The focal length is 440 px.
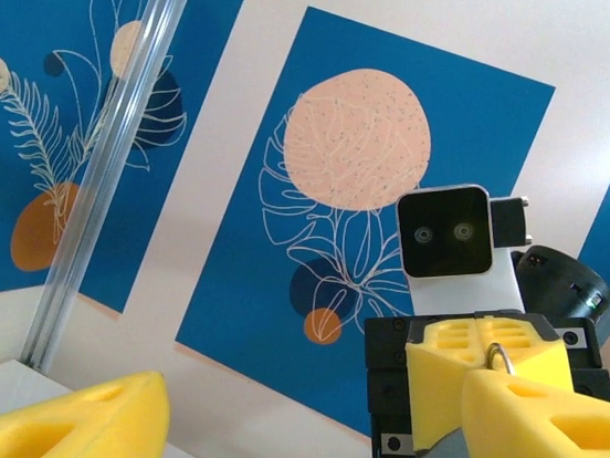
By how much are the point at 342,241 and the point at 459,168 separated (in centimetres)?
21.7

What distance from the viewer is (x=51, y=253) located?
0.755 meters

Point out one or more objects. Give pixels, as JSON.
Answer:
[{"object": "ring", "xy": [497, 355]}]

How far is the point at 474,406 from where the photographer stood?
8.6cm

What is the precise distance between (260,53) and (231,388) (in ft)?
1.877

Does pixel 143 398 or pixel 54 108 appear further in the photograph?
pixel 54 108

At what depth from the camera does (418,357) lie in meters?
0.144

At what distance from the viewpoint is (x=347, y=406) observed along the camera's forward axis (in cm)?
70.0

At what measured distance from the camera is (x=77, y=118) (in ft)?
2.273

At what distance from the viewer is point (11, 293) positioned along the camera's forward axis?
27.65 inches

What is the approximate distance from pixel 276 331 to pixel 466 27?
22.71 inches

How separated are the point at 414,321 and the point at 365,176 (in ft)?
1.769

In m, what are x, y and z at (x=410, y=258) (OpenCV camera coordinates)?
(0.050, 0.014, 0.206)

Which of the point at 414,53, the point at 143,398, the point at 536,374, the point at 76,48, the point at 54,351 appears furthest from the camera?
the point at 54,351

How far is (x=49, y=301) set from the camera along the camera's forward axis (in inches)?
30.64

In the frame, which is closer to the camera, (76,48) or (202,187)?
(76,48)

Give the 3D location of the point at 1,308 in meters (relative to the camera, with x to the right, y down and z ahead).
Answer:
(-0.488, 0.127, 0.694)

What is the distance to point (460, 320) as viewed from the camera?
0.176 meters
